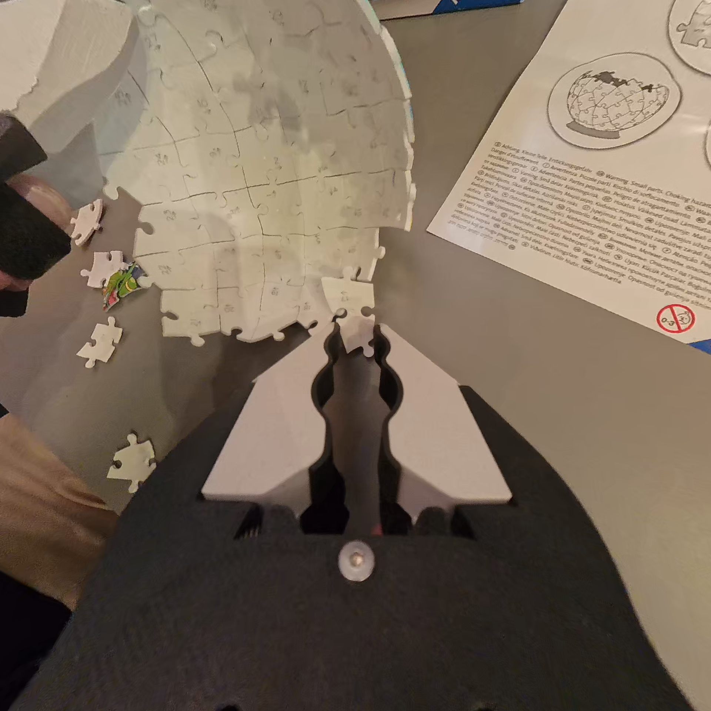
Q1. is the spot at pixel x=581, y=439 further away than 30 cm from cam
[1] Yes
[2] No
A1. [2]

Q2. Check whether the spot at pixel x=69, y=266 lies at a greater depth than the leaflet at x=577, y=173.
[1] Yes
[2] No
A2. [1]

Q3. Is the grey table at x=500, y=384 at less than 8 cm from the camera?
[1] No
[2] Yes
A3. [1]

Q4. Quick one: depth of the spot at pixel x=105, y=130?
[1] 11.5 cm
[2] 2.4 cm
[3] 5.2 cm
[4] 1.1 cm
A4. [1]

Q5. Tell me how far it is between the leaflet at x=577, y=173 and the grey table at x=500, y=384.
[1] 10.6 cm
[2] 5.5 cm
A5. [1]

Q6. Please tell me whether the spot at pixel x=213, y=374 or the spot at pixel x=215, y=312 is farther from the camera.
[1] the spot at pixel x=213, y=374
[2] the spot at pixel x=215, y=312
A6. [1]

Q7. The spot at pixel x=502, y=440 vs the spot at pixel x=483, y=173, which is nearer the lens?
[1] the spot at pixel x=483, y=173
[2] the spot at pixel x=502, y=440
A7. [2]

